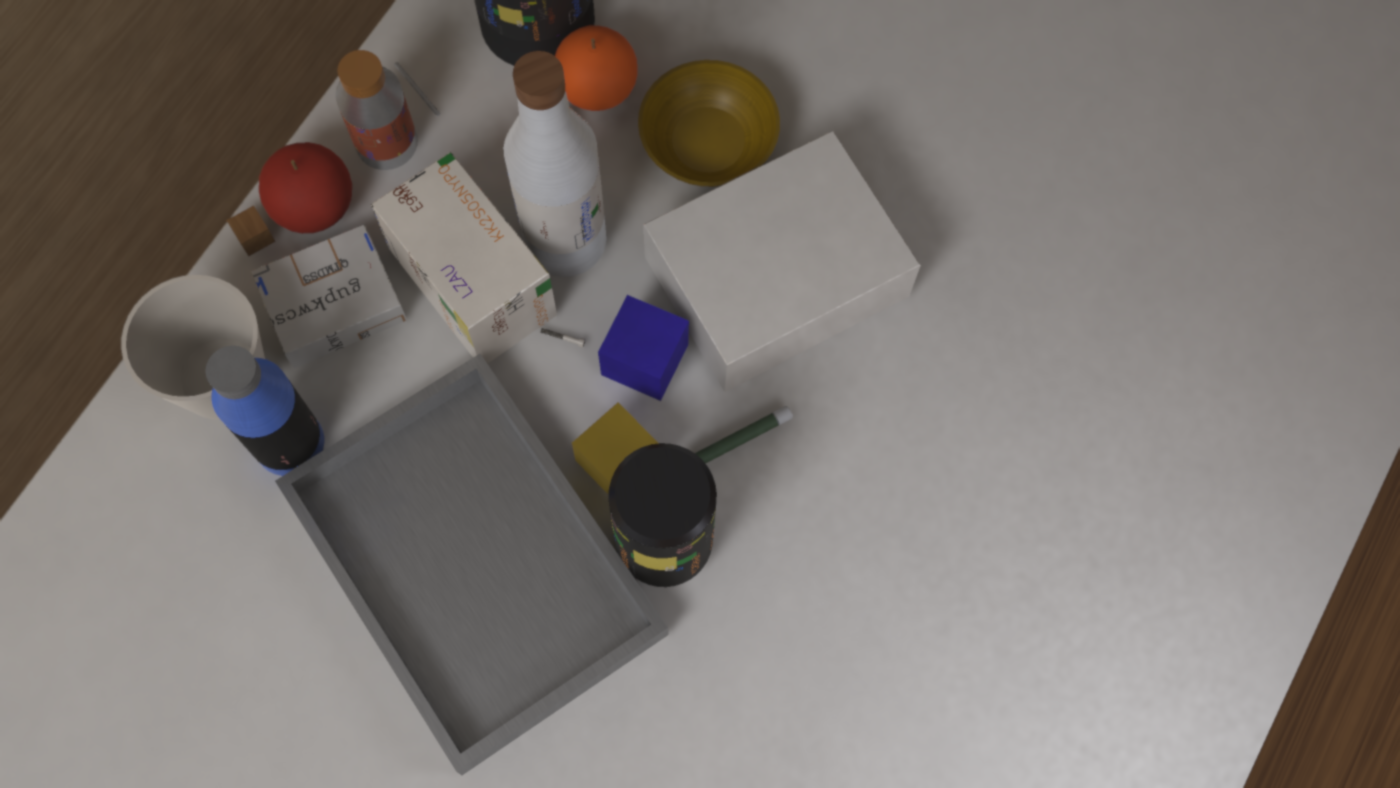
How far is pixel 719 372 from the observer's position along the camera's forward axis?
107.8cm

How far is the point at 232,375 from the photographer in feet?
3.075

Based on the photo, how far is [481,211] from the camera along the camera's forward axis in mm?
1056

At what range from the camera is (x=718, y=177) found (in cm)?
114.0

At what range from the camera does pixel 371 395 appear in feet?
3.583

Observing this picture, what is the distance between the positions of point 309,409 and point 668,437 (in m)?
0.244

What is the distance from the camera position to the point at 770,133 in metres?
1.137

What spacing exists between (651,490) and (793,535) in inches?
6.08

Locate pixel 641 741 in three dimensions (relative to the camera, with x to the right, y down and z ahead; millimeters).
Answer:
(-38, 227, 1017)

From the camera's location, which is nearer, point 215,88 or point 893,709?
point 893,709

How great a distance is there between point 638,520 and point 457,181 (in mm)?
284

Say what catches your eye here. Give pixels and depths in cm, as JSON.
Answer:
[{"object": "can", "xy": [663, 513], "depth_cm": 94.1}]

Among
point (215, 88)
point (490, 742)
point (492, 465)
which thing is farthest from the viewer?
point (215, 88)

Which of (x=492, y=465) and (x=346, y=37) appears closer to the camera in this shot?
(x=492, y=465)

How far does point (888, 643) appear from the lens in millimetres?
1040

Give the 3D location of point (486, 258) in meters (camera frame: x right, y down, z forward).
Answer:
(-0.143, -0.091, 1.045)

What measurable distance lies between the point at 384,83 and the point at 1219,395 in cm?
62.2

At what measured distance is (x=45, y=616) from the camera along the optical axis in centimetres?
103.9
